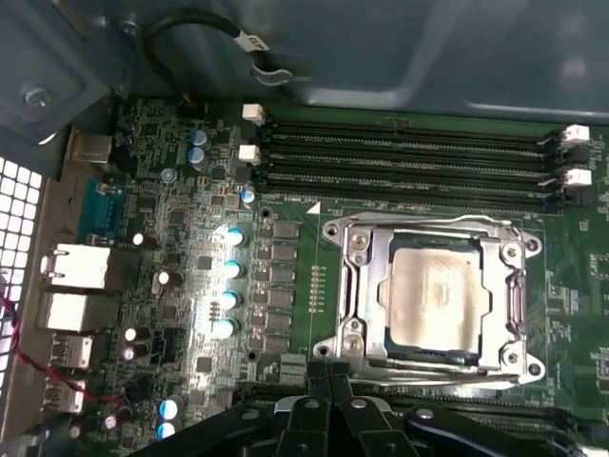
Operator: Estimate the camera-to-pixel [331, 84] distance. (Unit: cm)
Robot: 18.0 cm.
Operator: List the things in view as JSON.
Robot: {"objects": ["motherboard", "processor", "metal socket frame", "memory slots", "capacitors", "rear port connectors", "black cable with white label", "red and black wires", "metal case", "black gripper"]}
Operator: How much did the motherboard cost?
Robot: The photo can't show that.
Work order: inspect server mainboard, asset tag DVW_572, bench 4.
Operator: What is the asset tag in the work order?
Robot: DVW_572
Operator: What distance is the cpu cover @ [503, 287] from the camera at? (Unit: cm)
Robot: 16.7 cm.
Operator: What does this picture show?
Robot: A black gripper reaches over a green computer motherboard inside a metal case, with a processor held in its socket and memory slots nearby.
